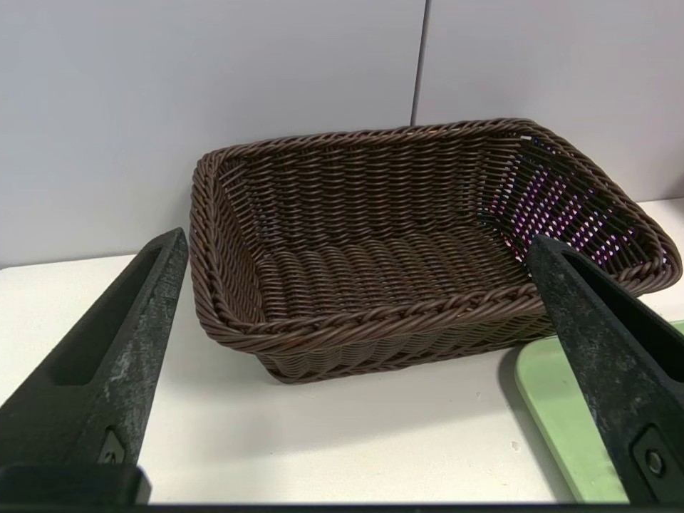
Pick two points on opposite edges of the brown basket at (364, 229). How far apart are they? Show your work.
Physical span ≈ 18.7 cm
Edges: (416, 127), (449, 358)
Span in the image = √((449 − 416)² + (358 − 127)²) = 233 px
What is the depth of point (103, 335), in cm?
8.2
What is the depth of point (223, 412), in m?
0.314
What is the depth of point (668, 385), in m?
0.071
